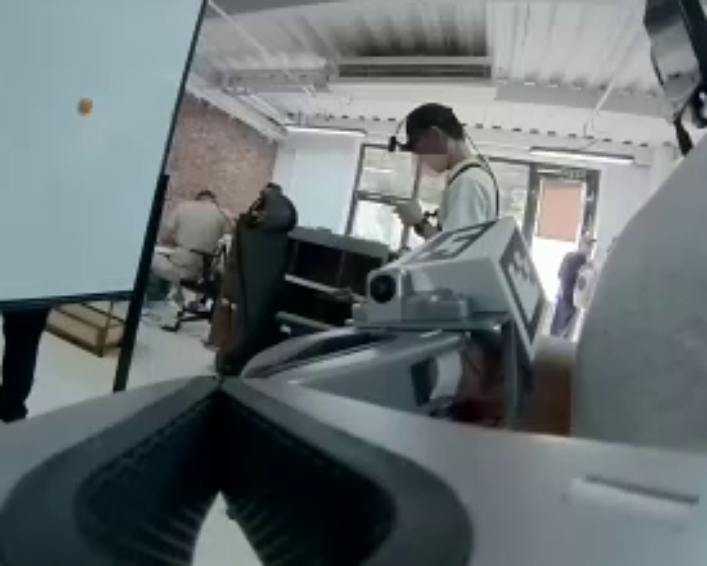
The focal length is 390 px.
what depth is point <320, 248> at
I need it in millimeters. 2781
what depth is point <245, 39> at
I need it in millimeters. 3552
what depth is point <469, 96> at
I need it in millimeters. 3735
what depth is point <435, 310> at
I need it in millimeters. 224
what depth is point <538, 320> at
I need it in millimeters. 245
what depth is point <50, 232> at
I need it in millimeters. 587
